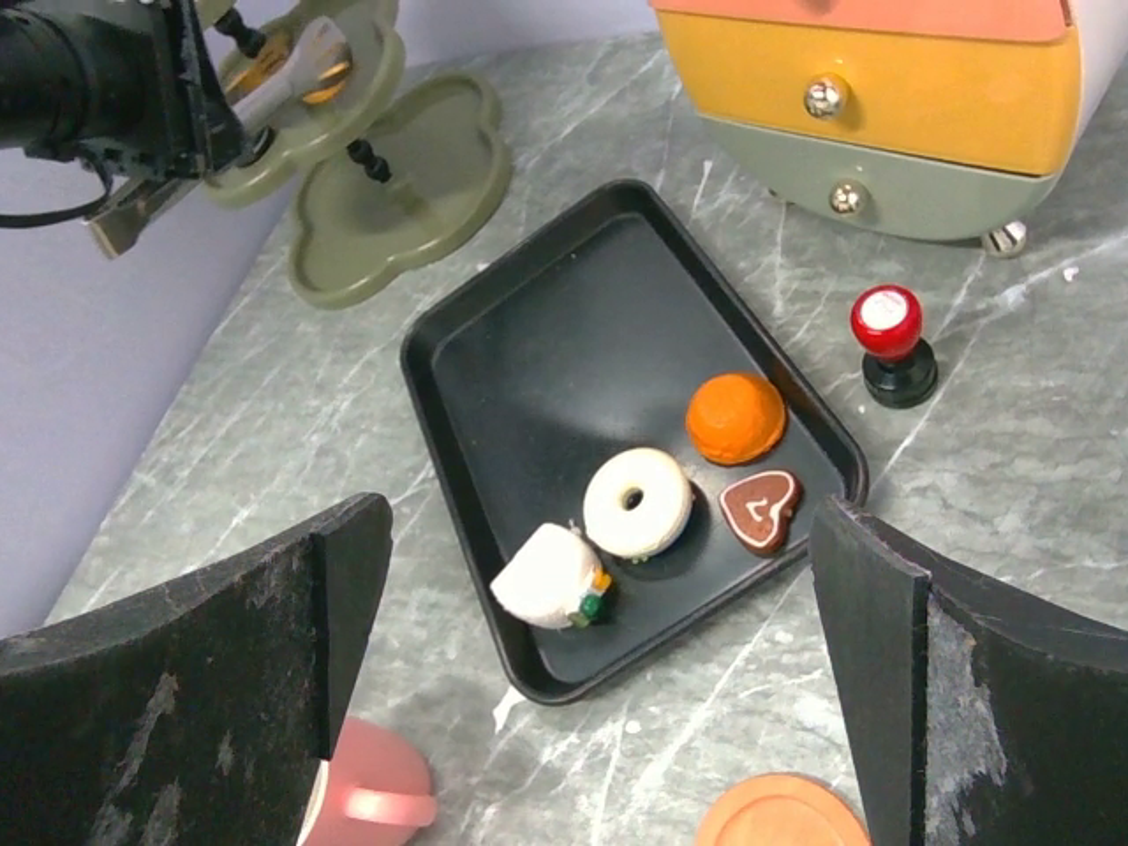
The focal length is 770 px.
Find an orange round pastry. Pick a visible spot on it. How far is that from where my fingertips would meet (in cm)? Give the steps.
Where the fingertips would meet: at (597, 515), depth ≈ 14.9 cm
Orange round pastry: at (735, 413), depth ≈ 46.3 cm
Forward = object depth − fingertip depth = 46.3 − 14.9 = 31.4 cm
Right of the fingertips ≈ 7.1 cm
Down from the fingertips ≈ -2.2 cm
Straight-line distance = √(forward² + right² + down²) = √(31.4² + 7.1² + (-2.2)²) = 32.3 cm
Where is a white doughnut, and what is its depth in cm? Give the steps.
Pixel: (637, 501)
Edge pixels: (597, 544), (677, 464)
Apparent size = √((677 − 597)² + (544 − 464)²) = 113 px
Real size ≈ 6.7 cm
Distance = focal length × real size ÷ apparent size = 770 × 6.7 ÷ 113 = 45.7 cm
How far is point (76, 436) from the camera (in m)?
0.714
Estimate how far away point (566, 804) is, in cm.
42.2
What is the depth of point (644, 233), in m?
0.591
